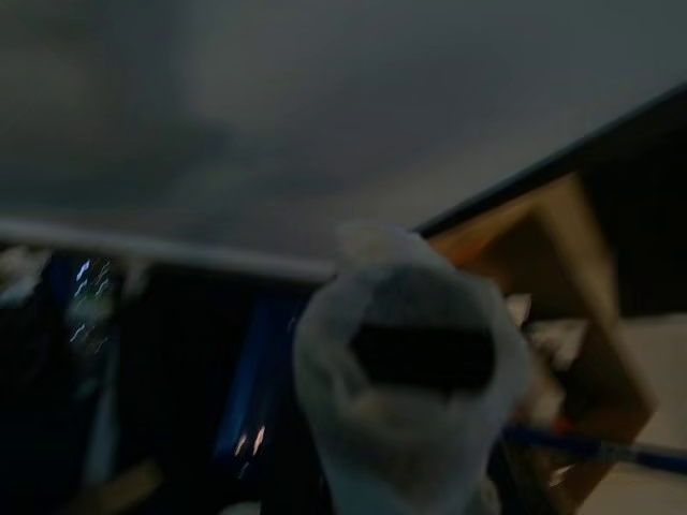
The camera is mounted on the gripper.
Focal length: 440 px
- Distance of the spot at (342, 350) from the lens in millimetres?
- It's about 90 mm away.
- Give the depth of the spot at (430, 482) relative to the camera. Measure in millimetres.
- It's roughly 80 mm from the lens.
- I'm checking: the spot at (167, 261) further than 900 mm from the camera? Return a boolean.
- False
